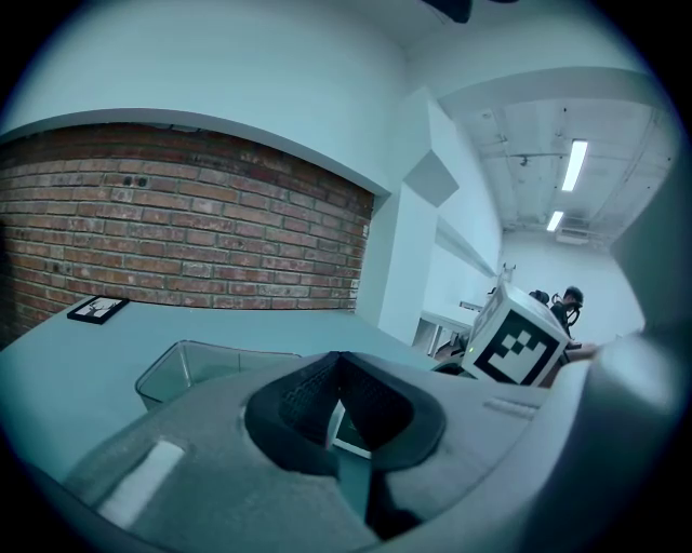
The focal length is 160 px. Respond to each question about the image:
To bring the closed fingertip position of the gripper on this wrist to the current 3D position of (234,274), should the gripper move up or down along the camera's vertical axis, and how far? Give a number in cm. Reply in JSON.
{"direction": "up", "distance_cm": 5.2}

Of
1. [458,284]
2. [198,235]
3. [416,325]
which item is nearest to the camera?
[198,235]

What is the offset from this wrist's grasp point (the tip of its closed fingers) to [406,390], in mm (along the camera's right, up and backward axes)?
(20, 2, 49)

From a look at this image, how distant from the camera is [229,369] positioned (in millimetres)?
227

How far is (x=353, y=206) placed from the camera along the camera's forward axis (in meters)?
0.837

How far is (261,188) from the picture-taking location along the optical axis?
0.574m

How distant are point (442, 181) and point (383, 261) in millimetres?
603

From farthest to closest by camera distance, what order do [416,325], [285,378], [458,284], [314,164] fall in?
[458,284] > [416,325] > [314,164] > [285,378]

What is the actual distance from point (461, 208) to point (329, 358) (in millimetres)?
1897

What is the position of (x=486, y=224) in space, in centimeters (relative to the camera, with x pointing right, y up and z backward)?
(234.2, 83.1, -211.6)

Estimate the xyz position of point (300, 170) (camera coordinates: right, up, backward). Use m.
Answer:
(-0.193, 0.468, -0.645)

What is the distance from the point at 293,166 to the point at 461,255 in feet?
7.467

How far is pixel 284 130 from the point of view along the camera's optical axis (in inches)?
17.83

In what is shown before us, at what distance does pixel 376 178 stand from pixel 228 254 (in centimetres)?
74.2

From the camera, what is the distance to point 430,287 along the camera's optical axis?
1.533 m

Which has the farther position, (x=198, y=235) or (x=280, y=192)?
(x=280, y=192)

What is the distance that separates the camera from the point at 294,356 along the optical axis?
0.839 ft

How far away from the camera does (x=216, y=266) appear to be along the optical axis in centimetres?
53.3

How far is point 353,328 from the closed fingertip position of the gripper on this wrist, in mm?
591

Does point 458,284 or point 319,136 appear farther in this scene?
point 458,284

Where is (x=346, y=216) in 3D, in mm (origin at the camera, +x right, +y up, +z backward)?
(17, 304, -825)

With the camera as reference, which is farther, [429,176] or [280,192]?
[429,176]

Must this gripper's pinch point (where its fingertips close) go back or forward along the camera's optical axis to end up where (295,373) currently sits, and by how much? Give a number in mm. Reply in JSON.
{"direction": "back", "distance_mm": 33}

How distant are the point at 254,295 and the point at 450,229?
159.5cm

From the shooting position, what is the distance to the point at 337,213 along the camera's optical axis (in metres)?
0.793

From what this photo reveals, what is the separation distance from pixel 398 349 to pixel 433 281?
1.234 m

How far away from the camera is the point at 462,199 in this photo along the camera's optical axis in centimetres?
138.0
